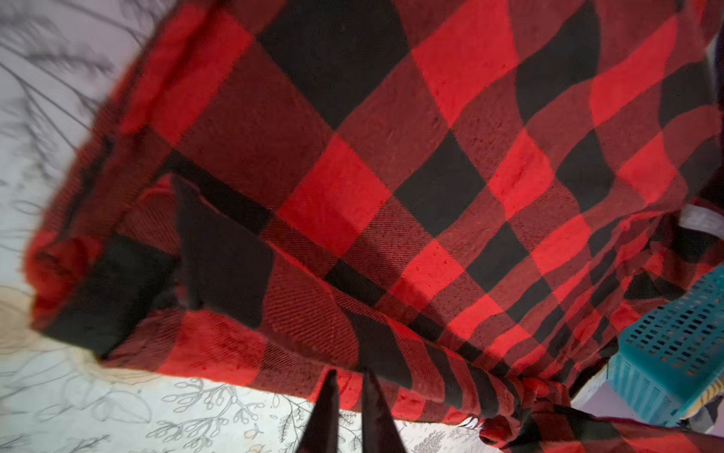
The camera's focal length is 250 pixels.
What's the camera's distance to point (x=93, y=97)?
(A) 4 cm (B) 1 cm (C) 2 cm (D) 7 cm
D
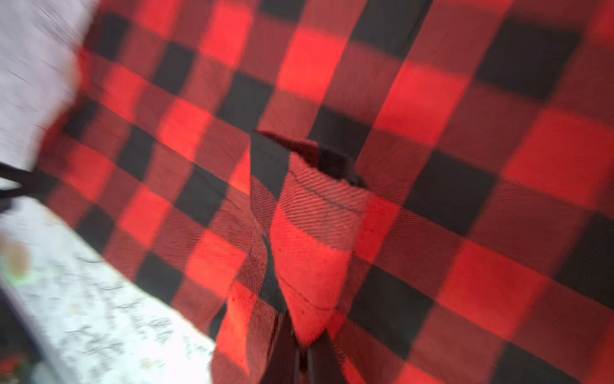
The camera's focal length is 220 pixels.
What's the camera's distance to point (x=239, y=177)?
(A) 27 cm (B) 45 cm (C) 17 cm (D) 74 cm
C
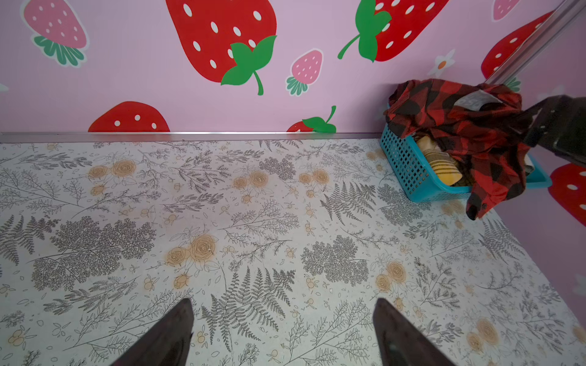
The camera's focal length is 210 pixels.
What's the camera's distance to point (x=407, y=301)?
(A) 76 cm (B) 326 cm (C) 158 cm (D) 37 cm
D
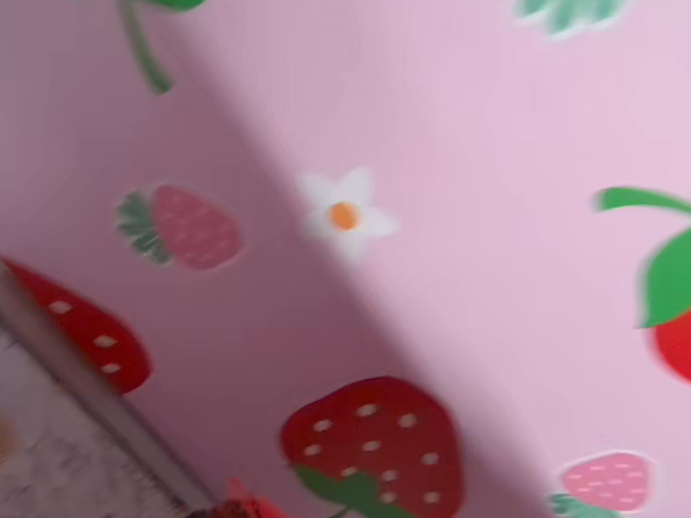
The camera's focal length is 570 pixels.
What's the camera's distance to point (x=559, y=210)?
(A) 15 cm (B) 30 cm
B
